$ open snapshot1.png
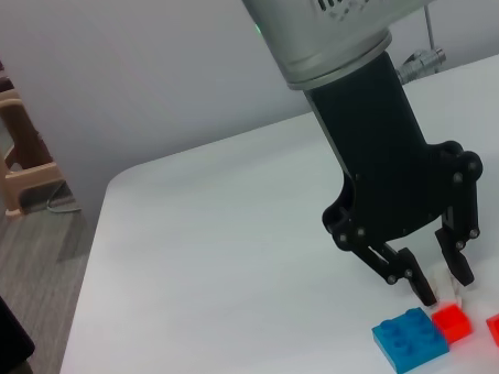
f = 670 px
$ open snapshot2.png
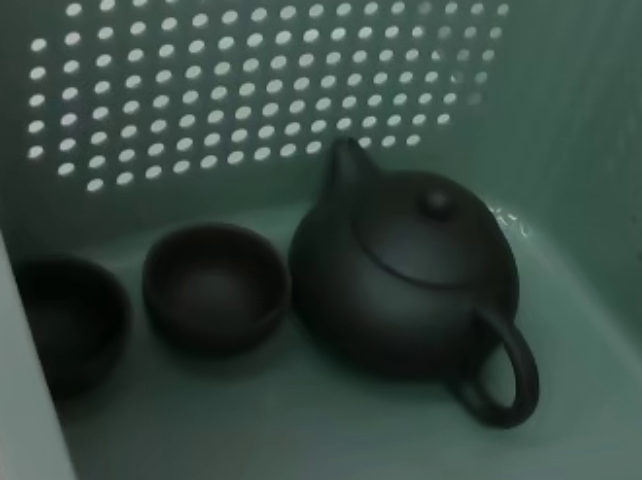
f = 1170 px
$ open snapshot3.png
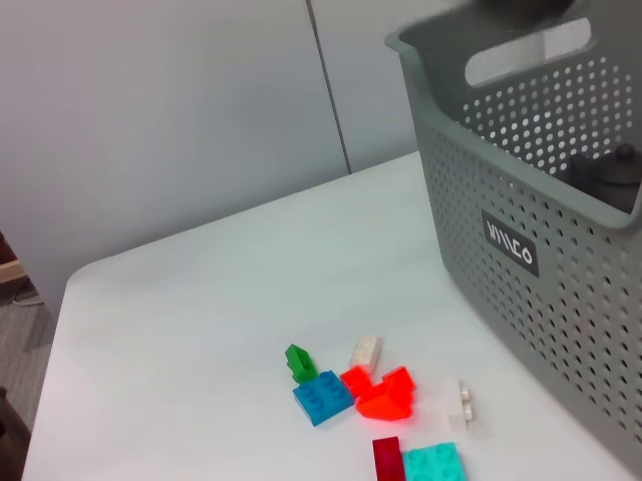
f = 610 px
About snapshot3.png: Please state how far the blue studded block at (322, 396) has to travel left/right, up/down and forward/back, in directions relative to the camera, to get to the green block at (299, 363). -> left by 0.017 meters, up by 0.017 meters, forward by 0.025 meters
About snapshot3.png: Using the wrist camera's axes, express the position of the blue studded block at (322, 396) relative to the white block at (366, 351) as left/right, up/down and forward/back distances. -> left by 0.031 meters, down by 0.026 meters, back by 0.026 meters
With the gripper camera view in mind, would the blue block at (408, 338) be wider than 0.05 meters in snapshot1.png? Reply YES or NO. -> NO
